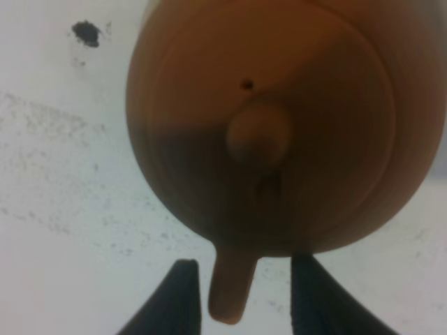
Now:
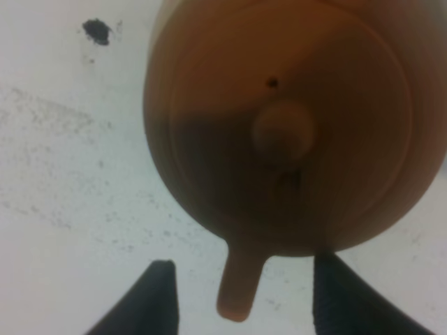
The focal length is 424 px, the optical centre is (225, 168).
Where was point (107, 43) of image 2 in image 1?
[96, 45]
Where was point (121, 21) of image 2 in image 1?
[110, 22]
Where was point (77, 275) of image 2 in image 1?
[77, 280]
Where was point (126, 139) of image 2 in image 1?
[120, 142]
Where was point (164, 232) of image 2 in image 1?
[162, 235]
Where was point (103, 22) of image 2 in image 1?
[92, 24]
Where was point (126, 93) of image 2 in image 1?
[118, 94]
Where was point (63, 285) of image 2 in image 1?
[64, 290]
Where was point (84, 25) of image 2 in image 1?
[73, 27]
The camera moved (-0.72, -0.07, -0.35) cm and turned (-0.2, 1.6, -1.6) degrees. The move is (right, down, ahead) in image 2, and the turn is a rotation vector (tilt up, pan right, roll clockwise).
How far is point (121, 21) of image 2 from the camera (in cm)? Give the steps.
In image 1: (110, 22)
Lens distortion: small
Without the rotation = (110, 22) rotated by (0.2, -1.6, 1.6) degrees = (101, 16)
Shift in x = 101 - 121 = -20 px
Pixels from centre = 101 - 225 = -124 px
Depth = (focal length × move right - pixels from centre × move ahead) / shift = (424 × (-0.72) - (-124) × (-0.35)) / (-20) = (-305.28 - 43.4) / (-20) = -348.68 / (-20) = 17.4 cm
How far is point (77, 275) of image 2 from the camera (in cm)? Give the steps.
In image 1: (77, 280)
Lens distortion: small
Without the rotation = (77, 280) rotated by (0.2, -1.6, 1.6) degrees = (61, 275)
Shift in x = 61 - 77 = -16 px
Pixels from centre = 61 - 225 = -164 px
Depth = (focal length × move right - pixels from centre × move ahead) / shift = (424 × (-0.72) - (-164) × (-0.35)) / (-16) = (-305.28 - 57.4) / (-16) = -362.68 / (-16) = 22.7 cm
